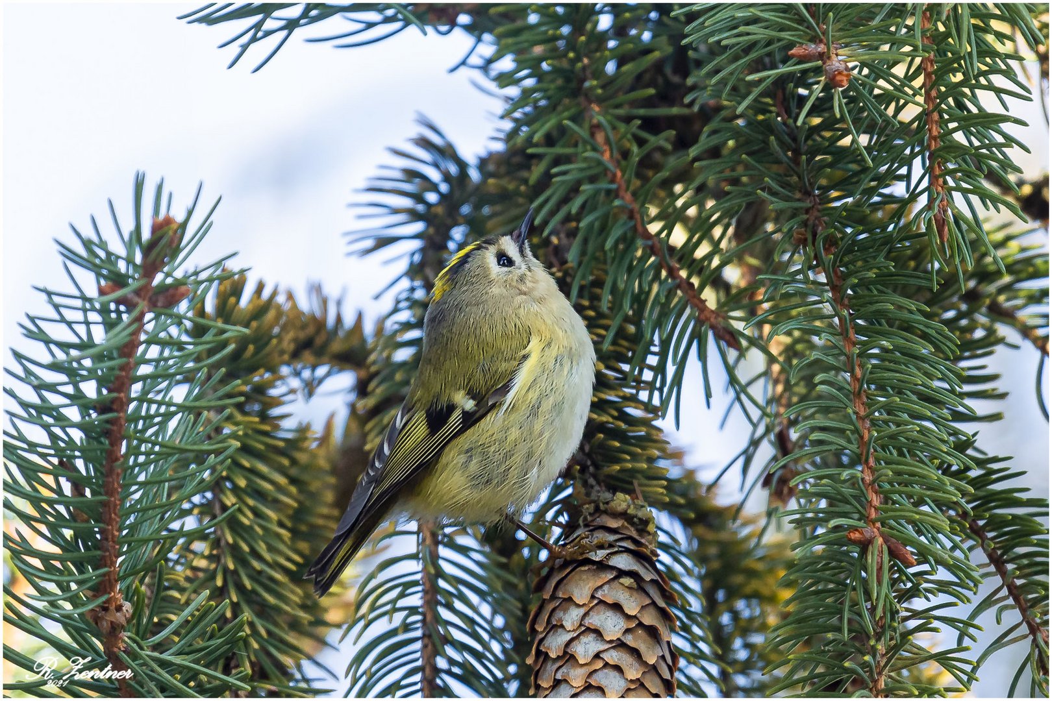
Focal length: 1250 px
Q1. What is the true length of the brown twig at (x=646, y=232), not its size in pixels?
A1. 6 centimetres

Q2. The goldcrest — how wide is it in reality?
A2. 4 centimetres

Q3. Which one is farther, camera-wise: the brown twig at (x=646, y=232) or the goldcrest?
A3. the goldcrest

